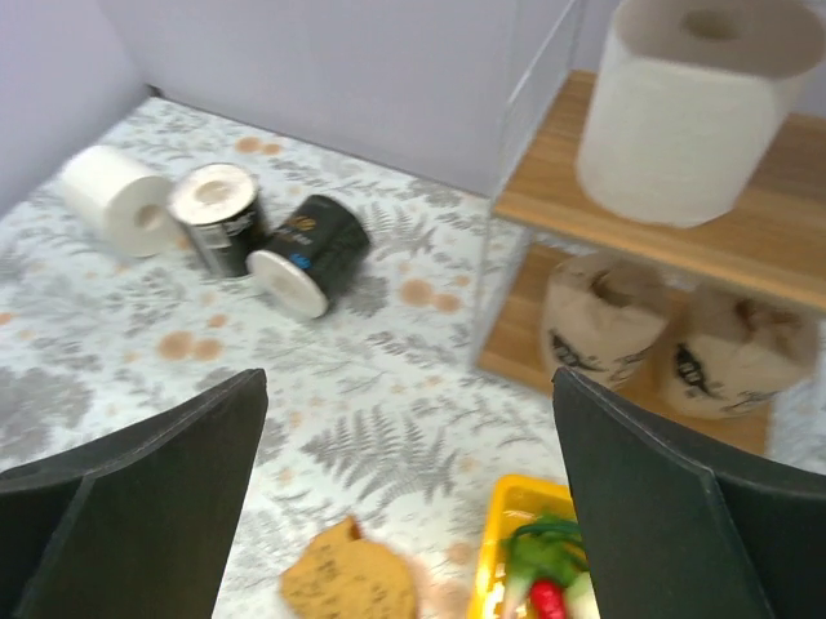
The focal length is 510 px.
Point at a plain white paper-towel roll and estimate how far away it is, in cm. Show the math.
Location: (701, 80)
Opposite edges: (598, 81), (778, 126)
Size in pixels = √((778 - 598)² + (126 - 81)²) = 186 px
Real size ≈ 9.9 cm
Depth = focal length × real size / size in pixels = 510 × 9.9 / 186 = 27.1 cm
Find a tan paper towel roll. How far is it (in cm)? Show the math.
Location: (607, 302)
Opposite edges: (544, 308), (659, 331)
Size in pixels = √((659 - 544)² + (331 - 308)²) = 117 px
Real size ≈ 10.0 cm
Depth = focal length × real size / size in pixels = 510 × 10.0 / 117 = 43.6 cm
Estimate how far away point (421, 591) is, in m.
0.439
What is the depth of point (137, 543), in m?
0.079
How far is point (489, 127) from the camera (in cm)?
62.5
